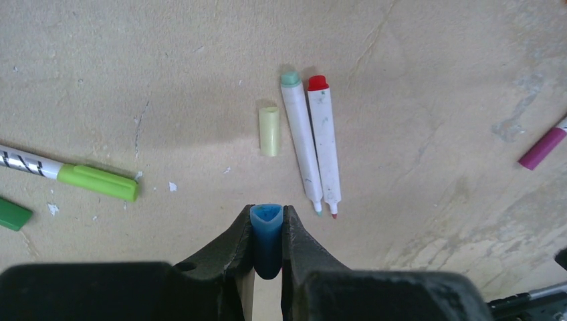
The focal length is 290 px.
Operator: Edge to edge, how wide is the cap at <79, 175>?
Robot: 0.013 m
